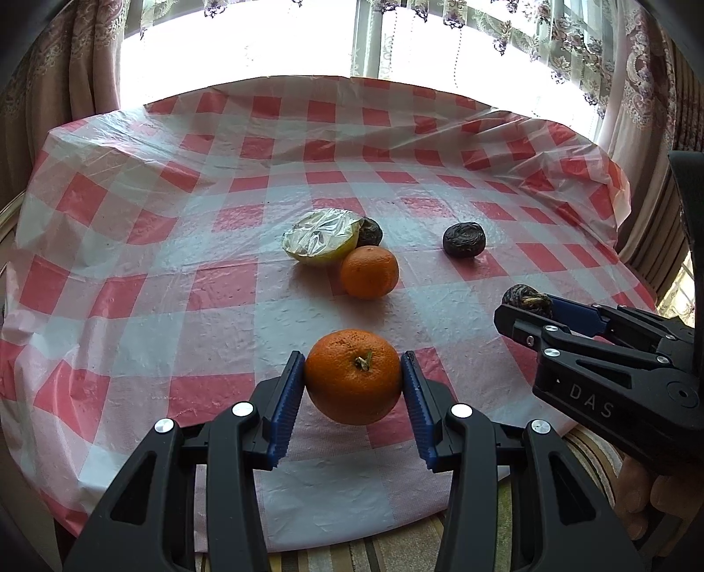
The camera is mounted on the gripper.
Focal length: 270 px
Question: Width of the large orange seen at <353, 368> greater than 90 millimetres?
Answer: No

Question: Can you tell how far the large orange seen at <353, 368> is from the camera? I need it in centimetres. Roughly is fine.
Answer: 10 centimetres.

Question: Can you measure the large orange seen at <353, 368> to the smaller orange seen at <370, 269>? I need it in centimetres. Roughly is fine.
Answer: That's roughly 9 centimetres.

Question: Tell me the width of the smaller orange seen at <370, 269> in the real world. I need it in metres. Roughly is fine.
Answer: My estimate is 0.04 metres.

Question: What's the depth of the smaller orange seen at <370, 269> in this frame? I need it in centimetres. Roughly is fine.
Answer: It's 18 centimetres away.

